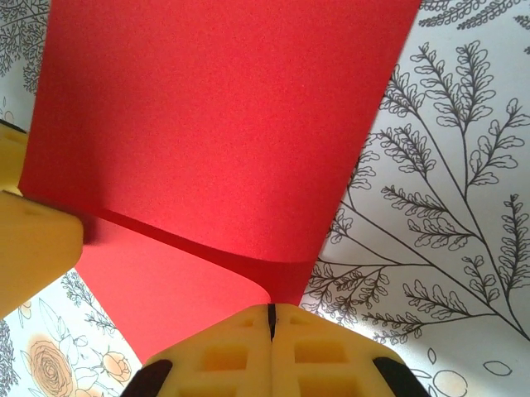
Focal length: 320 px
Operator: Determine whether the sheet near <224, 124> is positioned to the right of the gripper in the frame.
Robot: Nope.
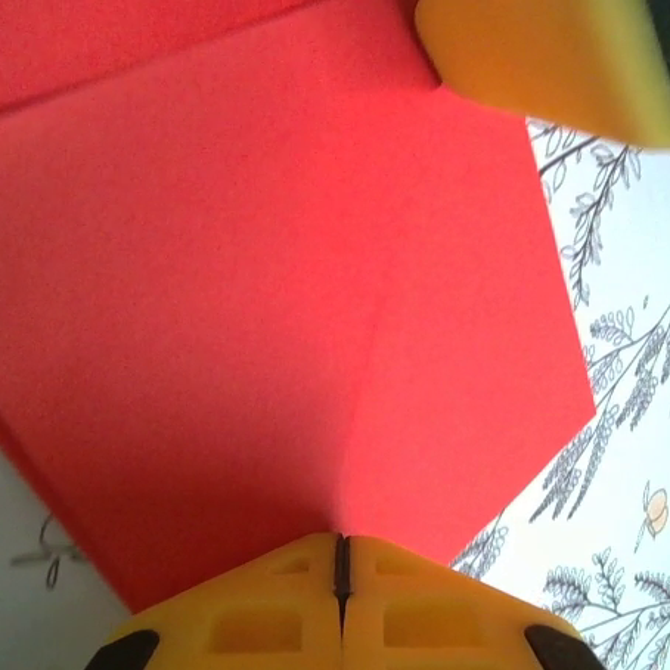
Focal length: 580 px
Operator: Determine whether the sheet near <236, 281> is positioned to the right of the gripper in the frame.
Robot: Nope.
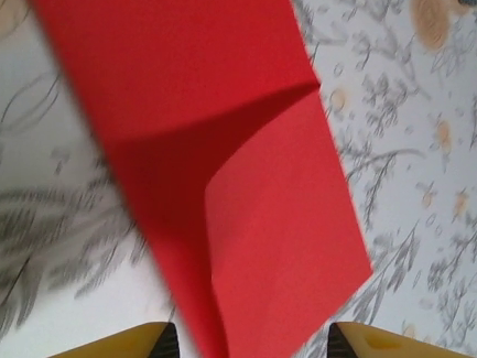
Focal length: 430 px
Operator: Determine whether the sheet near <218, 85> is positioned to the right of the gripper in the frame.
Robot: Nope.
